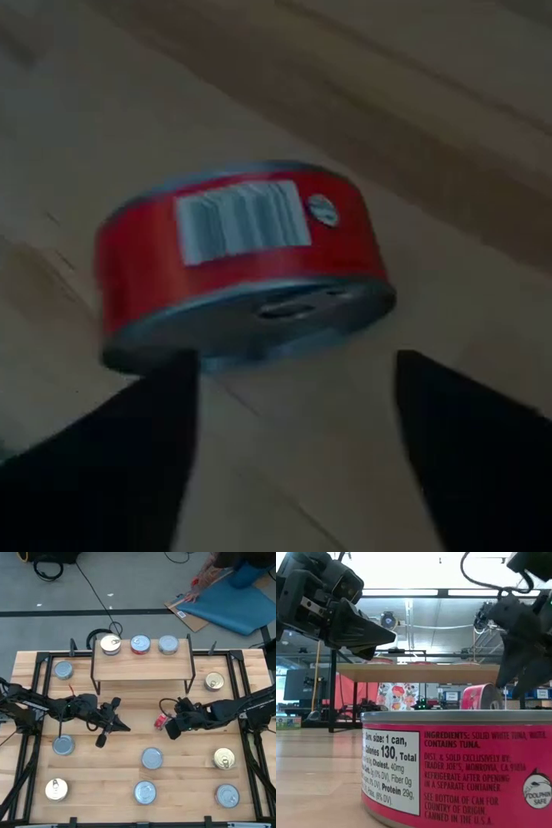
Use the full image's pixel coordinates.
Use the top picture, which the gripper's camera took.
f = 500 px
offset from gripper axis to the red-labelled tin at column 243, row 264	1.3 cm to the left, 1.8 cm up
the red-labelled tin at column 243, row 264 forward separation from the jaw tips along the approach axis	1.3 cm
